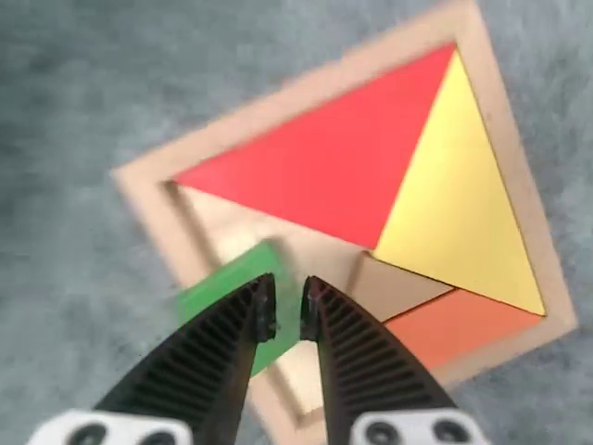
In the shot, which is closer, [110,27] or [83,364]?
[110,27]

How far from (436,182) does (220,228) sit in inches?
2.93

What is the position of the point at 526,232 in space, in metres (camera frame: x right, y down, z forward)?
(0.081, 0.005, 0.146)

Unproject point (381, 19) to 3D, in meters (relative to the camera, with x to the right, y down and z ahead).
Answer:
(0.029, -0.064, 0.136)

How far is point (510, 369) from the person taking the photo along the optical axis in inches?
6.62

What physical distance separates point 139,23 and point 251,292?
90 millimetres

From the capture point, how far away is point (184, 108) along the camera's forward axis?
0.14m

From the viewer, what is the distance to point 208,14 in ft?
0.43

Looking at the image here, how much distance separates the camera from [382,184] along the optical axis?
0.455 feet

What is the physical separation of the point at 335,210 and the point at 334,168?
0.047 feet

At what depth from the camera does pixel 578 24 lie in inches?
5.57

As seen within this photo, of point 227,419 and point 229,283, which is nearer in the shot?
point 227,419

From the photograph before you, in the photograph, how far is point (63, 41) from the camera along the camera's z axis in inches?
5.15

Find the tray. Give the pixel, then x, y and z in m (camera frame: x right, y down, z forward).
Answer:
[140, 186], at (-0.048, -0.010, 0.134)

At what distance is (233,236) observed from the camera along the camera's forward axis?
14.6cm

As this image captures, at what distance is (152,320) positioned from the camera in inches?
5.97

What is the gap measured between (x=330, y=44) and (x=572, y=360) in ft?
0.51

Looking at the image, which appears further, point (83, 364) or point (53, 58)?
point (83, 364)
